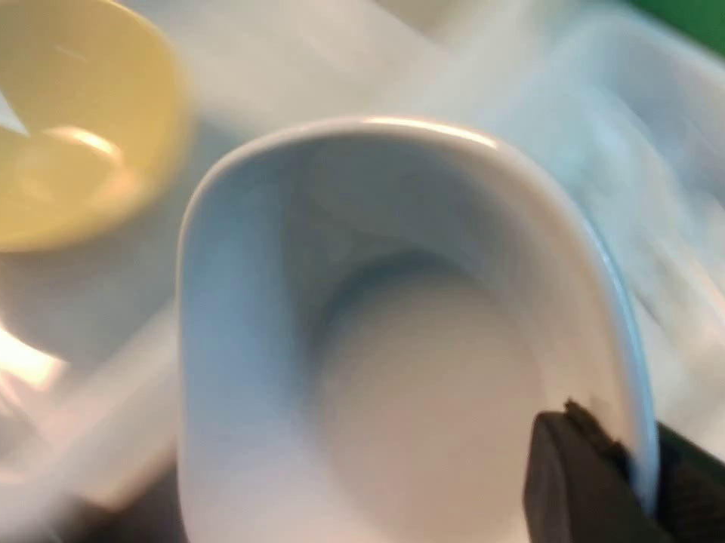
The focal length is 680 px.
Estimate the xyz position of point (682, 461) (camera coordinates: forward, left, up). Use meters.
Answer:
(0.091, -0.042, -0.025)

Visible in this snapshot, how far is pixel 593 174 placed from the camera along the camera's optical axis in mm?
509

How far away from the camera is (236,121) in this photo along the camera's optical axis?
0.557 meters

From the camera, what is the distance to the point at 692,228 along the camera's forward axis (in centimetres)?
47.9

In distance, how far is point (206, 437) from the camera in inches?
7.45

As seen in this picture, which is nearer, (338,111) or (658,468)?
(658,468)

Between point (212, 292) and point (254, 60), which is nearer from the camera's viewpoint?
point (212, 292)

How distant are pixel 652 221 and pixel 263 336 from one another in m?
0.378

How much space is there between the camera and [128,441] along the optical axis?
40.8 cm

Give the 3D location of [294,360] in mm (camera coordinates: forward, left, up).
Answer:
(202, 20, -26)

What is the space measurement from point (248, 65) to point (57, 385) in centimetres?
30.7

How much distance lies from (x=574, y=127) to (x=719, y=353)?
0.189 meters

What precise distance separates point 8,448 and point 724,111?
513mm

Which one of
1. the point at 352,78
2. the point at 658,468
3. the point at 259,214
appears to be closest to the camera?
the point at 658,468

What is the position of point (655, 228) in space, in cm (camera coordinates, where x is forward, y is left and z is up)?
(48.7, -20.4, 3.0)

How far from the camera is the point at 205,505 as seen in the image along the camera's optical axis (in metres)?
0.181

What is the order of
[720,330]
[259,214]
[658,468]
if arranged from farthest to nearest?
1. [720,330]
2. [259,214]
3. [658,468]

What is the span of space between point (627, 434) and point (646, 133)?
0.463 metres

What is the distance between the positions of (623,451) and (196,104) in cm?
52.5

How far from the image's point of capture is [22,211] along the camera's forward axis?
480mm

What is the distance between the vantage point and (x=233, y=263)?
0.619 feet

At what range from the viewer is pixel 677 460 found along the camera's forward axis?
0.300ft
